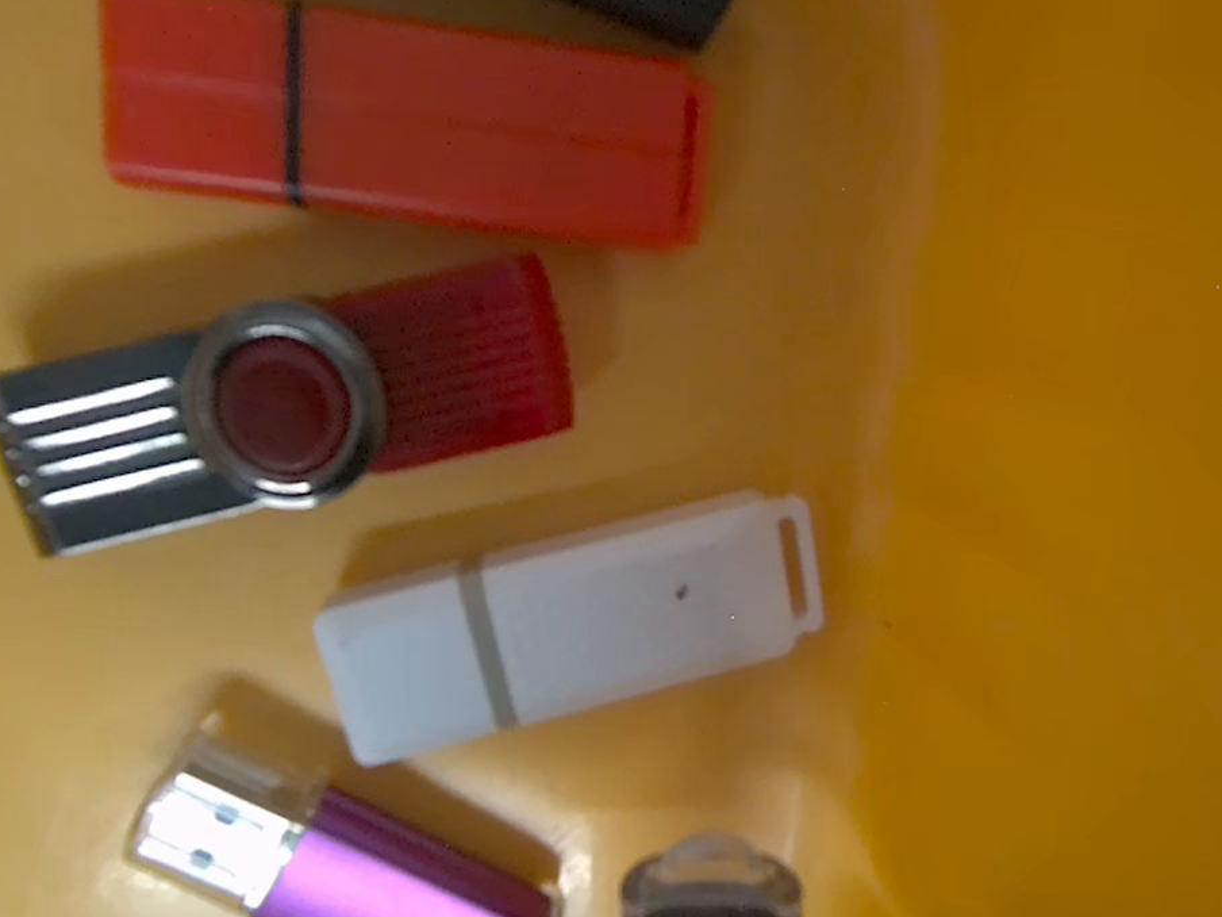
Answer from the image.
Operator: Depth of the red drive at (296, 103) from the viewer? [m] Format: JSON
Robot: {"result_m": 0.084}
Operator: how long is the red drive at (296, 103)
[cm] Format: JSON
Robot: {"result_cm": 5.5}
